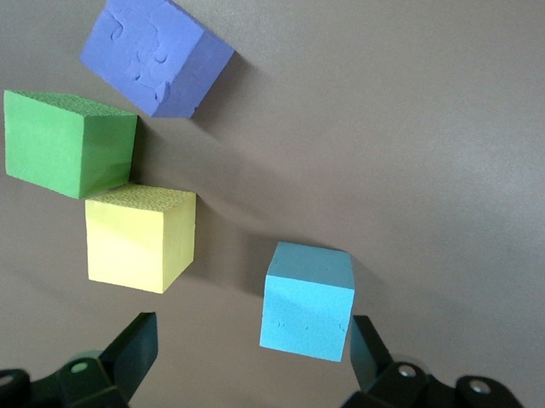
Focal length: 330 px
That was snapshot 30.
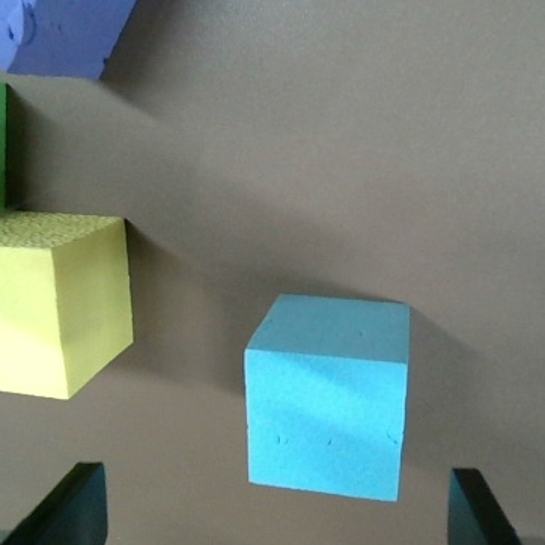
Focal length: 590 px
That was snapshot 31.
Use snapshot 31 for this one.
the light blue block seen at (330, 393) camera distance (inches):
8.4
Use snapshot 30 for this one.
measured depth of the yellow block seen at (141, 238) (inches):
9.1
